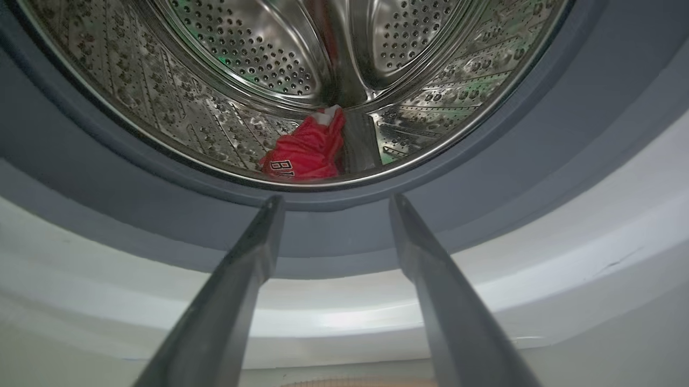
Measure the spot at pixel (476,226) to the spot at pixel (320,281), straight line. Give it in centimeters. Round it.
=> About 12 cm
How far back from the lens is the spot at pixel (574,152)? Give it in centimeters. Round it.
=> About 13 cm
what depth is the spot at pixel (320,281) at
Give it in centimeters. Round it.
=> About 20 cm
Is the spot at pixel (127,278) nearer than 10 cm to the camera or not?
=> No
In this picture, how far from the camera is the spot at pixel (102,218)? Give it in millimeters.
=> About 136 mm
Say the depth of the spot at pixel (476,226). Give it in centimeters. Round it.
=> About 17 cm
